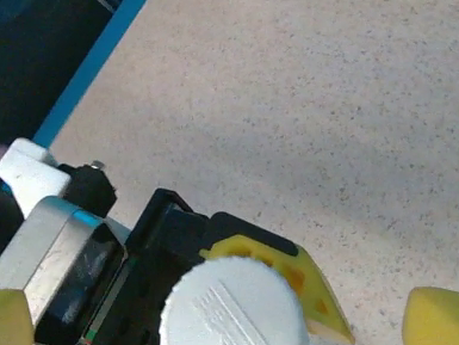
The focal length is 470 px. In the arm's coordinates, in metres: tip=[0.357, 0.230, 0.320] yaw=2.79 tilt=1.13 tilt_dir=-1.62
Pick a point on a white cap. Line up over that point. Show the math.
White cap: at (233, 325)
Where the gripper would land: (299, 343)
Gap right in the image ≈ -0.016 m
Gap up in the image ≈ 0.006 m
Image right, in the arm's axes = (cos(yaw), sin(yaw)) = (cos(2.79), sin(2.79)) = (-0.939, 0.344)
Image up, in the arm's axes = (-sin(yaw), cos(yaw)) = (-0.344, -0.939)
Move = gap right × image right + gap up × image up = -0.016 × (-0.939, 0.344) + 0.006 × (-0.344, -0.939) = (0.013, -0.011) m
Goal = tip + move = (0.357, 0.230) + (0.013, -0.011) = (0.370, 0.219) m
Distance to move = √(0.013² + (-0.011)²) = 0.017 m
Lined up already (within 0.02 m)? 0.017 < 0.02, so yes
